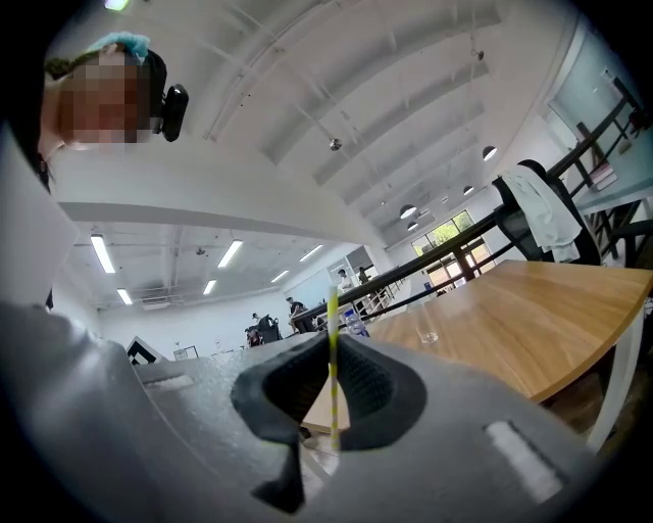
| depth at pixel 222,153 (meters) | 1.649 |
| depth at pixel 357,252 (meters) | 5.960 |
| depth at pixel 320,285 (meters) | 5.888 |
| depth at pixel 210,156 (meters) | 1.466 |
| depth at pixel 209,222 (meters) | 1.388 |
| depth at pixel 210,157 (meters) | 1.461 |
